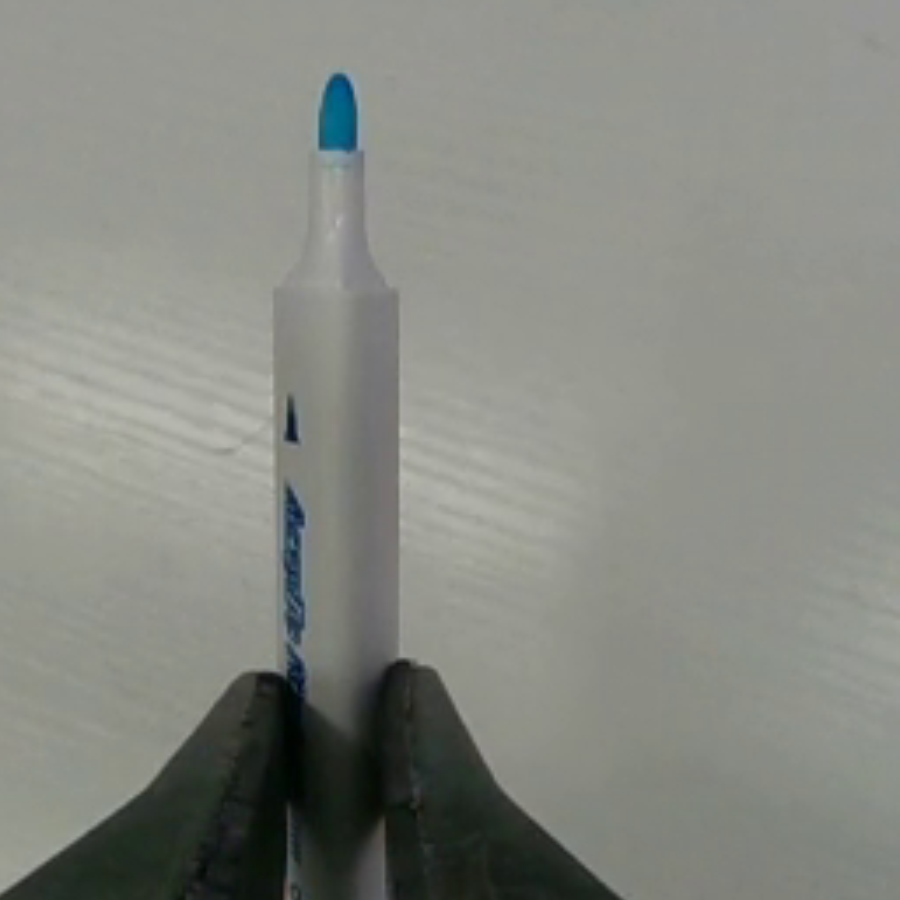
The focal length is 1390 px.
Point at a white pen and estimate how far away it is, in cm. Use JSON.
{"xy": [330, 306], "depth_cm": 13.5}
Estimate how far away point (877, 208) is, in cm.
26.4
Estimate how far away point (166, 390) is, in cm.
28.9
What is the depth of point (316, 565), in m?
0.136
